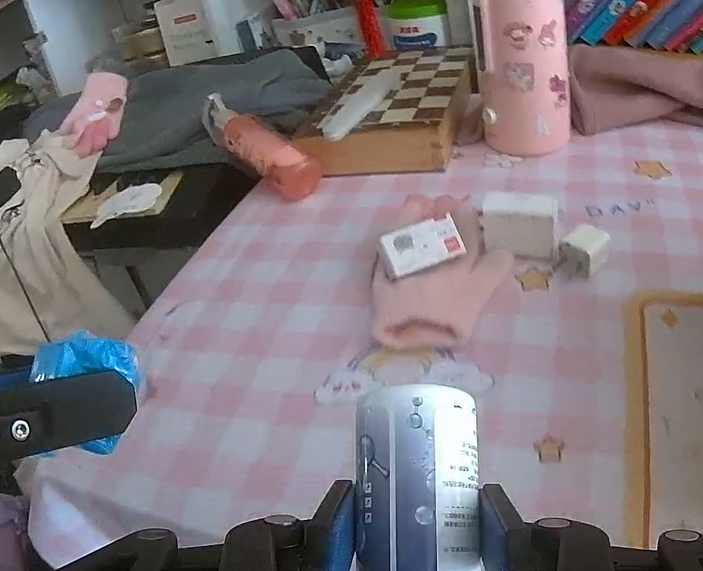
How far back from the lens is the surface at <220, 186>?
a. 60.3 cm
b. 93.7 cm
a
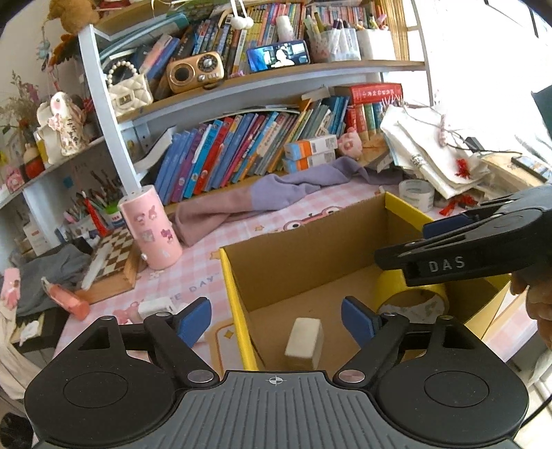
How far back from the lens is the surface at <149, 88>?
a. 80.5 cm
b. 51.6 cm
b
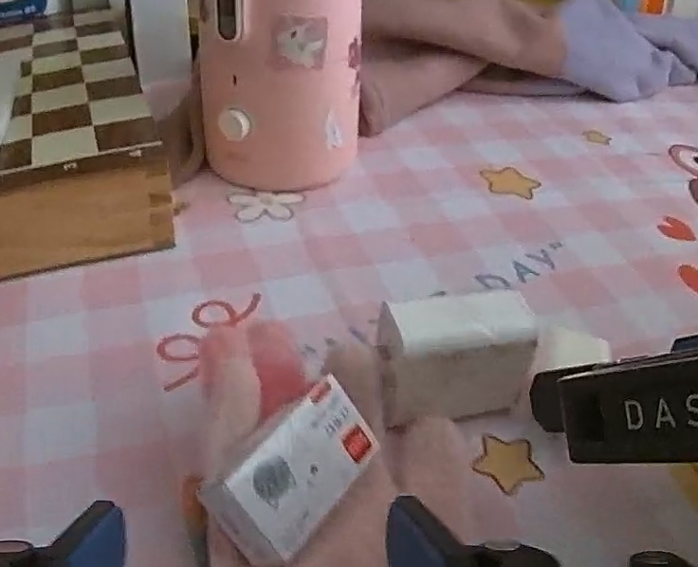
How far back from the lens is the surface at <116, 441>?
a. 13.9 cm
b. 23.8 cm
b
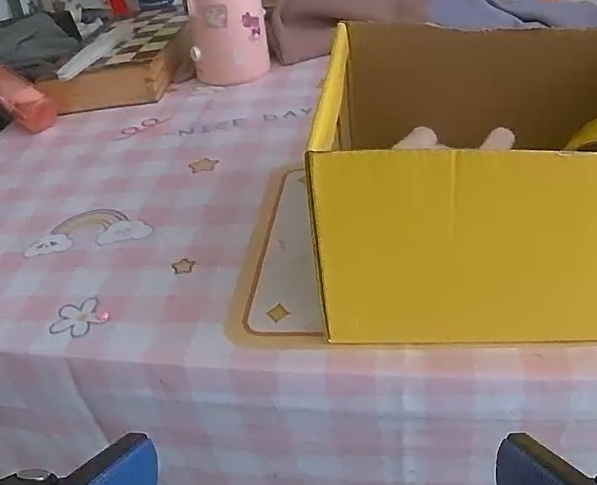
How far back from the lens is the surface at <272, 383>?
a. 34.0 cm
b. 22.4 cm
a
